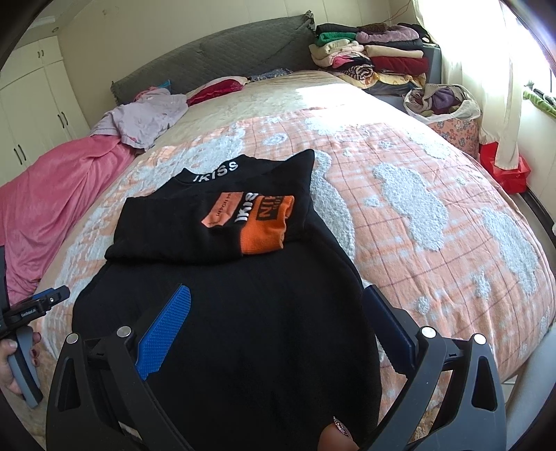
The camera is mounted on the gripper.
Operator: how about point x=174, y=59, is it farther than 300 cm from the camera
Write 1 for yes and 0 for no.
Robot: 0
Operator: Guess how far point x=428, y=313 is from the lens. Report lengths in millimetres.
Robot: 152 mm or so.
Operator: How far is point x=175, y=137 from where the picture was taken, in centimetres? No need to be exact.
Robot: Roughly 76 cm.
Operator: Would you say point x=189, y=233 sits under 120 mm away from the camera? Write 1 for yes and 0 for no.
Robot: 0
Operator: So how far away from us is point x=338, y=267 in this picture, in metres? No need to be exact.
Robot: Its depth is about 0.20 m.
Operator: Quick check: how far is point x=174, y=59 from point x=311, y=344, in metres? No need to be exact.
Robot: Straight line: 2.36 m.
